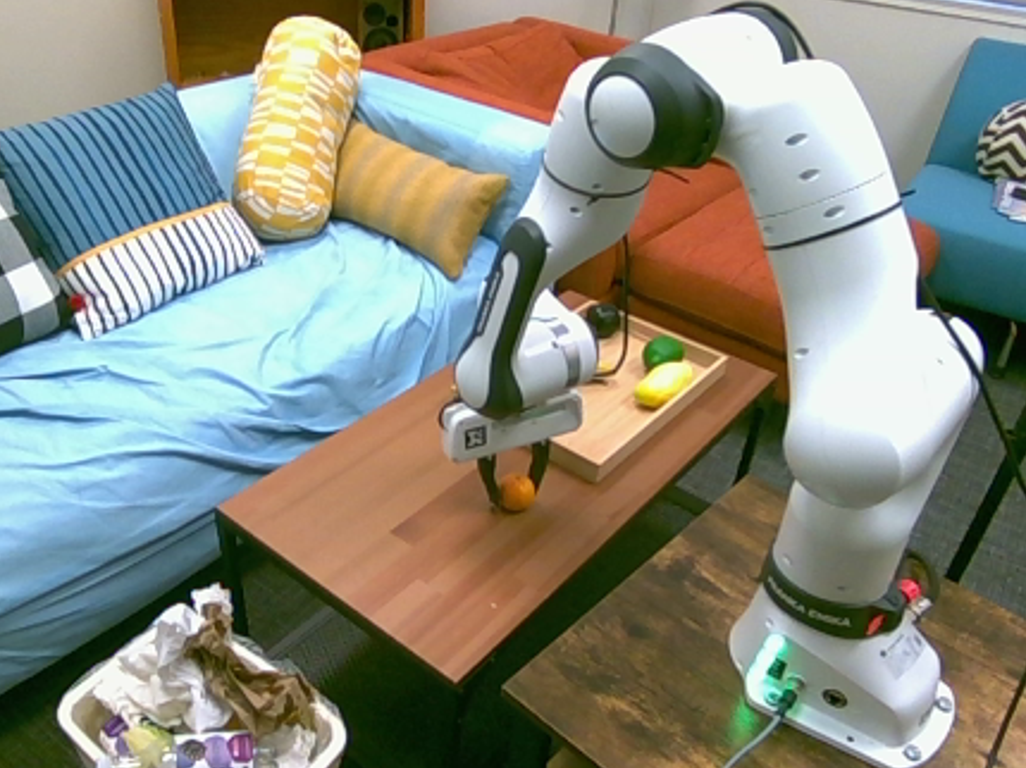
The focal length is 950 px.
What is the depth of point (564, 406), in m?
1.29
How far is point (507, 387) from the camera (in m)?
1.07
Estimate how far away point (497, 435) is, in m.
1.27
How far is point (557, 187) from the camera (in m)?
0.97
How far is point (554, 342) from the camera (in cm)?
110.6
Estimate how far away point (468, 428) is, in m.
1.25
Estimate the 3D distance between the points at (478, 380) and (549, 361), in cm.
8.6
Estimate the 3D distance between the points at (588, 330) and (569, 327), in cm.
2.5
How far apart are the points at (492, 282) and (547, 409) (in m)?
0.21
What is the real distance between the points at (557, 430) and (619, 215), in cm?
40.6
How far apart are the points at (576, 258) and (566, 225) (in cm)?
3.9
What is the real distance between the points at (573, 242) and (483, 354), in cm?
17.5
